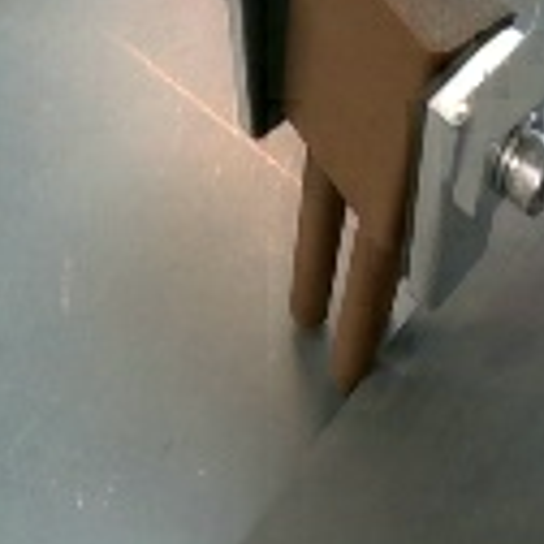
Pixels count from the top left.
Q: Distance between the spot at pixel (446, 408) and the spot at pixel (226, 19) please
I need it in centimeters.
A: The distance is about 17.7 centimeters.
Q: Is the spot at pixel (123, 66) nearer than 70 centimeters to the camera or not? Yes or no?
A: Yes.
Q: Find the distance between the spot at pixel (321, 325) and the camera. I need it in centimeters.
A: Estimated at 20.4 centimeters.
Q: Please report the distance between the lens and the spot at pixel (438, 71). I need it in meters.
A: The depth is 0.103 meters.
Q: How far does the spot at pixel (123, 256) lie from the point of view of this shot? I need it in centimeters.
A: The camera is 22.4 centimeters from the spot at pixel (123, 256).
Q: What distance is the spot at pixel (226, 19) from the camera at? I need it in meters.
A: 0.280 meters or so.
